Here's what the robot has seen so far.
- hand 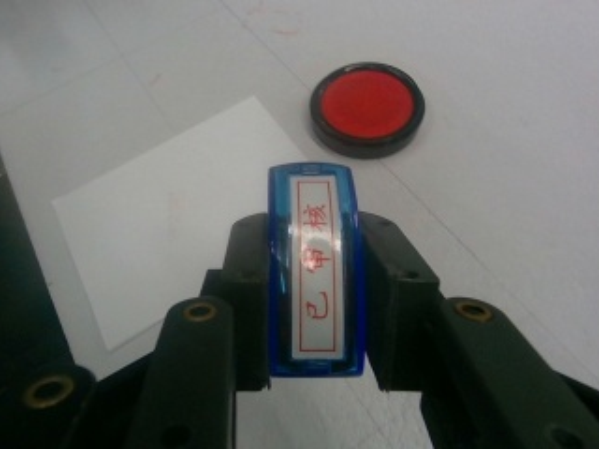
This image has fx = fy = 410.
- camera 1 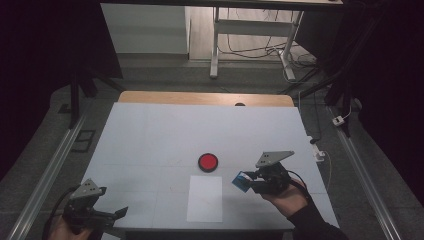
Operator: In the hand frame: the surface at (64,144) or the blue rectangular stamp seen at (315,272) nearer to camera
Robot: the blue rectangular stamp seen at (315,272)
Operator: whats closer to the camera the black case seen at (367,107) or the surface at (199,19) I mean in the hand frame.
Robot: the black case seen at (367,107)
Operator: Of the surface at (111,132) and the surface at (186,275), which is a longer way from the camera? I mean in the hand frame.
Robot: the surface at (111,132)
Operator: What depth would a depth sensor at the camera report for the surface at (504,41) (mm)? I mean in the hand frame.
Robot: about 288 millimeters
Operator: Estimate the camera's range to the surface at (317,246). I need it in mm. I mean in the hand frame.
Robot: about 88 millimeters
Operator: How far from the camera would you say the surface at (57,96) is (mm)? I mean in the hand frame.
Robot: about 287 millimeters
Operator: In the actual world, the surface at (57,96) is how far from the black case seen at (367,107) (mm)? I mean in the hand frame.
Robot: about 224 millimeters
